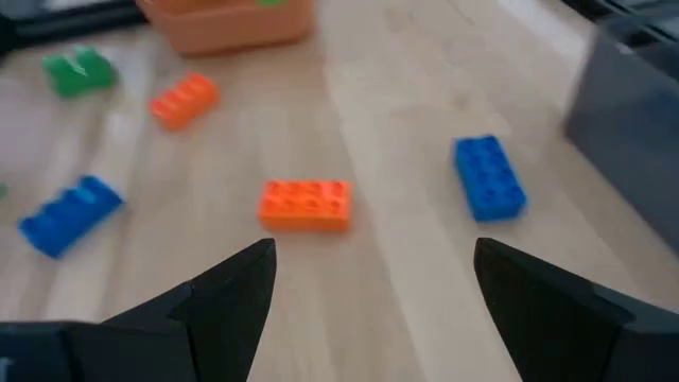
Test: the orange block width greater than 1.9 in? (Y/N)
N

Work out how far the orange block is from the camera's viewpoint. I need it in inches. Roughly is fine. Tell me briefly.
9 in.

